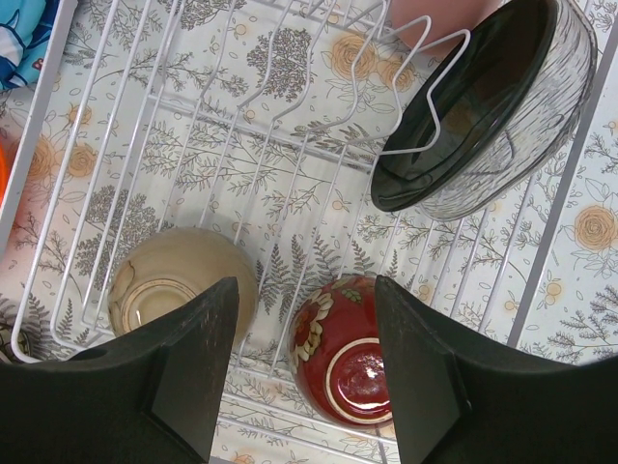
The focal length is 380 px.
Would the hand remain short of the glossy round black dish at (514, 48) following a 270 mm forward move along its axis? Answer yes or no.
no
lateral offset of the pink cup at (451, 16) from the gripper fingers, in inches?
3.7 in right
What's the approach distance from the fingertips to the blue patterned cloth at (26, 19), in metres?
0.222 m
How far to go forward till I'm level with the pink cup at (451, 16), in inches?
7.5 in
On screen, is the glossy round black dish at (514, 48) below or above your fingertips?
above
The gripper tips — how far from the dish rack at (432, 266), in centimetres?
21.3 cm
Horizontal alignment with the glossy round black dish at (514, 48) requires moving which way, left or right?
right
